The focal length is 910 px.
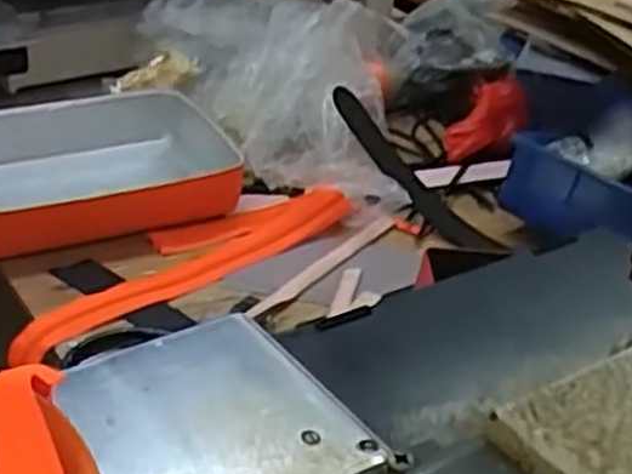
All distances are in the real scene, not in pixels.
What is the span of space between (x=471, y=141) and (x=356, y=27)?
0.516ft

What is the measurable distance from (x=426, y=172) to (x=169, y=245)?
282mm

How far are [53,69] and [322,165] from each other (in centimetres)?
39.4

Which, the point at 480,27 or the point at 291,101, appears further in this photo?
the point at 480,27

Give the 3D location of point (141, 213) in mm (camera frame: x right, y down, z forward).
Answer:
(-148, -18, 753)

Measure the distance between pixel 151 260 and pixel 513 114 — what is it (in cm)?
39.9

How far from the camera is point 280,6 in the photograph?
1.004 m

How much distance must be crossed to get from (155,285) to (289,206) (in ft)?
0.544

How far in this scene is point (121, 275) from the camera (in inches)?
28.09

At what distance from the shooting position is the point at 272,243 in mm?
775

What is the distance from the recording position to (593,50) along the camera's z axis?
871mm

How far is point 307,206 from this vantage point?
0.805 meters

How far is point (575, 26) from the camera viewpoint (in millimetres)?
881

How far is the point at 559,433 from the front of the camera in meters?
0.135

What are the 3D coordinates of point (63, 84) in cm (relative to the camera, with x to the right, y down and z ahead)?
(-29.9, -17.7, 106.3)

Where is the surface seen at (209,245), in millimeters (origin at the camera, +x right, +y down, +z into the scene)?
(-92, 9, 759)

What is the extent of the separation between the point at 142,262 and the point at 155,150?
19.5cm

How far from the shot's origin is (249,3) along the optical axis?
1.058 m

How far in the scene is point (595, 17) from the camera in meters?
0.861
